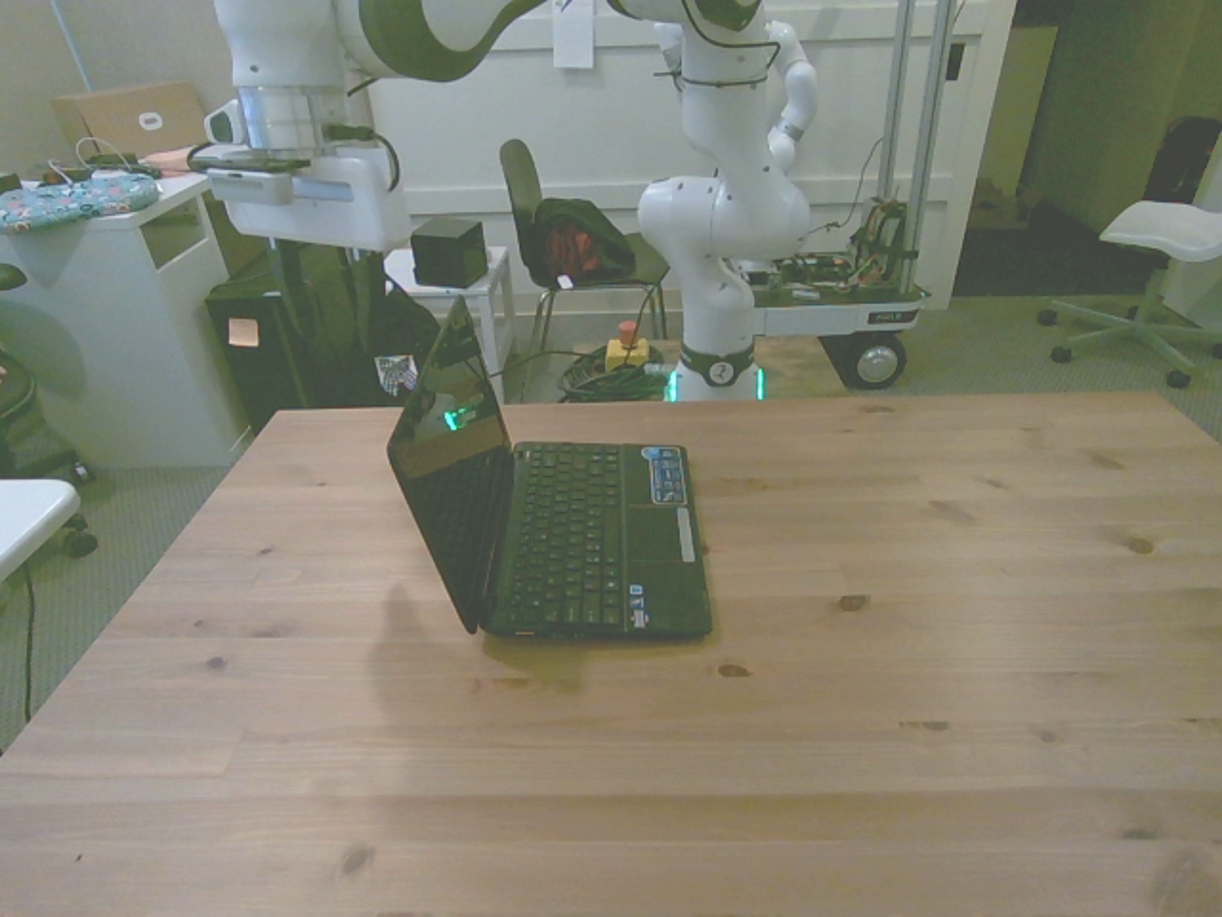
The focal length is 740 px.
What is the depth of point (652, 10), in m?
0.857
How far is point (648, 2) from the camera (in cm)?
84.8
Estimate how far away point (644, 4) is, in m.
0.855
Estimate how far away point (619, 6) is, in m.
0.891
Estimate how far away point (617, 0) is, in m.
0.881
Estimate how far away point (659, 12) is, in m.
0.852
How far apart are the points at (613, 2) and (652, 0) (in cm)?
7.3
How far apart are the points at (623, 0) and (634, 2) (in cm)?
2.0
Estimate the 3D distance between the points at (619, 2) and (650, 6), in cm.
5.3
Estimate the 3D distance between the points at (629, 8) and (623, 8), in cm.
1.0
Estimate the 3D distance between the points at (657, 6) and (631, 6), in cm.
4.8
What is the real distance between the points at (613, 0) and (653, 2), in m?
0.071
